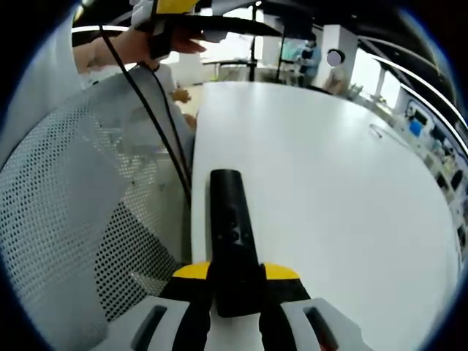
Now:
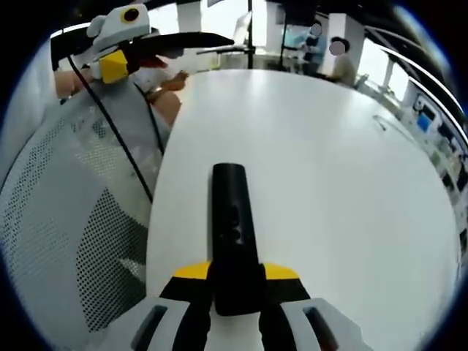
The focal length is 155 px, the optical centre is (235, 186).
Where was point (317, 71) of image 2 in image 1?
[311, 83]
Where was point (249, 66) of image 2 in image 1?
[250, 79]
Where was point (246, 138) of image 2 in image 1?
[264, 143]
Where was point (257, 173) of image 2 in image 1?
[280, 172]
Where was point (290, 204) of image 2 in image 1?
[311, 197]
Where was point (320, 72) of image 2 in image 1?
[314, 84]
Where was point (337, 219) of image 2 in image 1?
[348, 209]
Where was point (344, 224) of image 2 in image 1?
[354, 213]
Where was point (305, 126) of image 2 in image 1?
[311, 135]
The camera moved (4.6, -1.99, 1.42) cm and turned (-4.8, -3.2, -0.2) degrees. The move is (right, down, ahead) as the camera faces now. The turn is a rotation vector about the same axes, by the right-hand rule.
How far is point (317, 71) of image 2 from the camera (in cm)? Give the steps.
In image 1: (311, 83)
Lens distortion: too large to triangulate
Estimated depth ≈ 170.0 cm
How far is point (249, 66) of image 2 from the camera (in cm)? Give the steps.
In image 1: (250, 79)
Lens distortion: too large to triangulate
Estimated depth ≈ 75.9 cm
